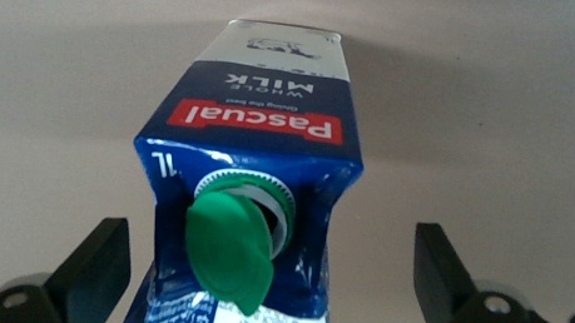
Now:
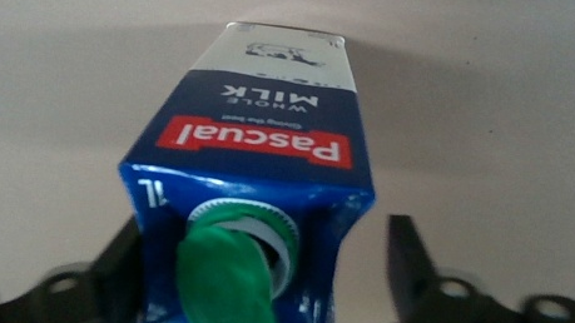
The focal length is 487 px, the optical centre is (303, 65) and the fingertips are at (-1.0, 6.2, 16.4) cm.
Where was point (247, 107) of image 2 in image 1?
[248, 92]
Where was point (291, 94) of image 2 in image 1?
[289, 82]
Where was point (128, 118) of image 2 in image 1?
[134, 111]
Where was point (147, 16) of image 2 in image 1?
[153, 14]
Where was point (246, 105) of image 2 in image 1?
[247, 91]
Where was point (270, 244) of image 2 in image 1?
[269, 209]
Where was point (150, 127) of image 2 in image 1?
[161, 108]
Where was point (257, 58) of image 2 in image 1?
[257, 51]
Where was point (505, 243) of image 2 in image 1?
[497, 232]
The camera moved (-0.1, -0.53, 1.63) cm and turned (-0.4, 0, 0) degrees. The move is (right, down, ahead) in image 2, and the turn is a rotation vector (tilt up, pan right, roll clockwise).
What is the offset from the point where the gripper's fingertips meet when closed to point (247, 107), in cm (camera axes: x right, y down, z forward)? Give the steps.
Match in image 1: (248, 92)
Lens distortion: small
With the camera's turn undone = (248, 92) rotated by (0.4, 0, 0) degrees = (248, 89)
Shift in y = 89 − 107 = -18 px
Pixels from centre = 89 − 65 = 24 px
Depth = (focal length × move down − pixels from centre × move ahead) / shift = (487 × (-0.53) − 24 × 1.63) / (-18) = (-258.11 − 39.12) / (-18) = -297.23 / (-18) = 16.5 cm
Right of the camera = (x − centre x) × depth / focal length = (247 − 303) × 16.5 / 487 = -1.9 cm
Down from the camera = (y − centre y) × depth / focal length = (107 − 65) × 16.5 / 487 = 1.4 cm
Offset = (right, down, depth) − fingertips = (-1.9, 1.4, 16.5) − (-1.0, 6.2, 16.4) = (-0.9, -4.8, 0.1) cm
Between the fingers? no
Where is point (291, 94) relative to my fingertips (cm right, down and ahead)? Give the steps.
Match in image 1: (289, 82)
Lens distortion: small
With the camera's turn undone = (289, 82) rotated by (0.4, 0, 0) degrees = (289, 79)
Shift in y = 79 − 94 = -15 px
Pixels from centre = 79 − 65 = 14 px
Depth = (focal length × move down − pixels from centre × move ahead) / shift = (487 × (-0.53) − 14 × 1.63) / (-15) = (-258.11 − 22.82) / (-15) = -280.93 / (-15) = 18.7 cm
Right of the camera = (x − centre x) × depth / focal length = (291 − 303) × 18.7 / 487 = -0.5 cm
Down from the camera = (y − centre y) × depth / focal length = (94 − 65) × 18.7 / 487 = 1.1 cm
Offset = (right, down, depth) − fingertips = (-0.5, 1.1, 18.7) − (-1.0, 6.2, 16.4) = (0.5, -5.1, 2.3) cm
Between the fingers? no
